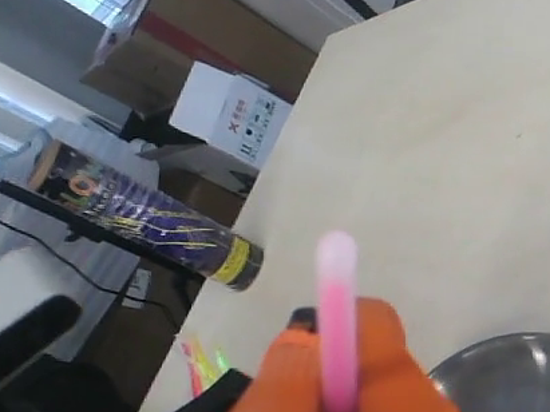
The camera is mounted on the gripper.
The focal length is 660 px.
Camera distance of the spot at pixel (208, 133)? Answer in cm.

It's roughly 149.6 centimetres from the lens.

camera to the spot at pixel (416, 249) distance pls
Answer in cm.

I'd say 57.8 centimetres.

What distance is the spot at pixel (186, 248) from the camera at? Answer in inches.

It's 30.1 inches away.

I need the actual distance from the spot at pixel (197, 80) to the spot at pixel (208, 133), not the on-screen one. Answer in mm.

roughly 125 millimetres

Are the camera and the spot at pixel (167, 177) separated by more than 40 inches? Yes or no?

yes

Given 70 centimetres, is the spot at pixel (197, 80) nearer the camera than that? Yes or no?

no

